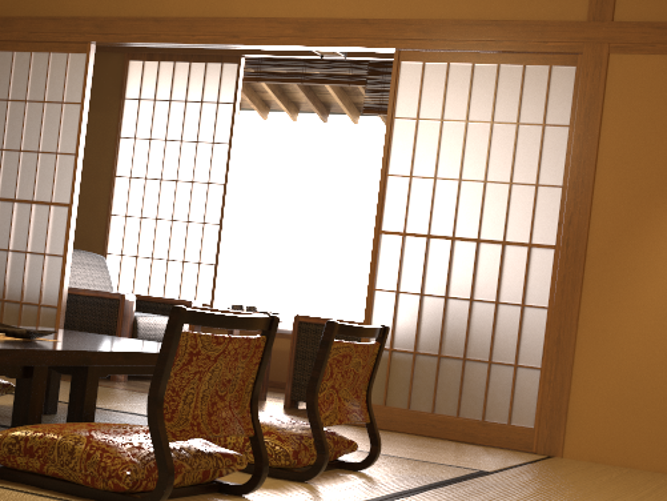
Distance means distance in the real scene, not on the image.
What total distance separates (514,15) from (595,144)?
782mm

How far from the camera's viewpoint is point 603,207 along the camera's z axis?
219 inches

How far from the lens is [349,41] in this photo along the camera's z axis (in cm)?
621

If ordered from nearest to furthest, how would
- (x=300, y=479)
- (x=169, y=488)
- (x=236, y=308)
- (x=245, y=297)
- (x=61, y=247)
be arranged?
(x=169, y=488)
(x=300, y=479)
(x=236, y=308)
(x=61, y=247)
(x=245, y=297)

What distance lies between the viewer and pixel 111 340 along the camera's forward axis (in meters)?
4.73

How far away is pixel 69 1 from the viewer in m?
7.01

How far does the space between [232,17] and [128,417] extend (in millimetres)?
2395

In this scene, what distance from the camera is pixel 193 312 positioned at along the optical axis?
314 centimetres

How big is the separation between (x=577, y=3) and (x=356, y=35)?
3.80 ft

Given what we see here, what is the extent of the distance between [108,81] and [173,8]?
2.37m

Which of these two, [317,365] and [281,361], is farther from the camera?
[281,361]

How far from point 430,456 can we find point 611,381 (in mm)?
1035

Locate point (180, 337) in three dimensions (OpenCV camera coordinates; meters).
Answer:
(-0.40, 0.23, 3.11)

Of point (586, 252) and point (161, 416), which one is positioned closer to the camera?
point (161, 416)

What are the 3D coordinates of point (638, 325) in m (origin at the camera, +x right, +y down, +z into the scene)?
(1.42, 0.35, 5.44)

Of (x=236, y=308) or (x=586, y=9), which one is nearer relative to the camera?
(x=586, y=9)

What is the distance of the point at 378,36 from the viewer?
6133 mm

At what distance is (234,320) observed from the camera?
3.27 metres

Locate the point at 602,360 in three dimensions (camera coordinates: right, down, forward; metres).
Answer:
(1.27, 0.52, 5.50)

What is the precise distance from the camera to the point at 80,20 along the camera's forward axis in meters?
6.95

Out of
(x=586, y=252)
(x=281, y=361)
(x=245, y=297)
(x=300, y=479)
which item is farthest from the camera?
(x=245, y=297)

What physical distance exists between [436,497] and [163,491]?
1147 mm

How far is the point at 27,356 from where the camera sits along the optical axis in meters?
3.62
